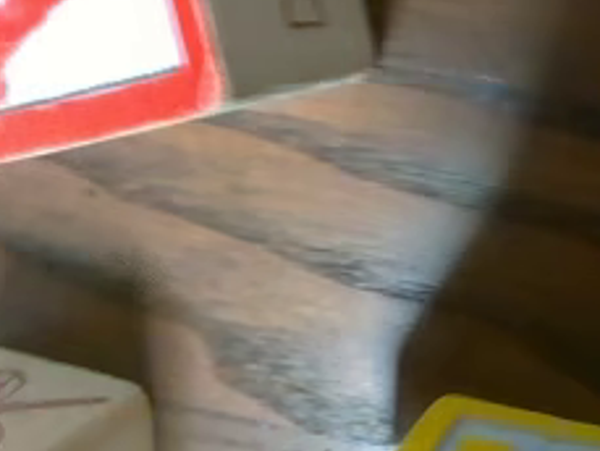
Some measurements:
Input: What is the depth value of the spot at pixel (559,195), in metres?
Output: About 0.089 metres from the camera.
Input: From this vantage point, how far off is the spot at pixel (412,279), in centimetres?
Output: Roughly 10.1 centimetres from the viewpoint.
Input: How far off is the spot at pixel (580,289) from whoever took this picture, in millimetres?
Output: 90 millimetres from the camera.
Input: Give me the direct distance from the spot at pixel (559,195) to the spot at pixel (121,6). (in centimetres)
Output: I get 4.7 centimetres.
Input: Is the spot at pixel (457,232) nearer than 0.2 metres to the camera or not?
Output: Yes
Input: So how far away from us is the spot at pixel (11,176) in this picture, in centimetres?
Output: Looks like 12.7 centimetres.
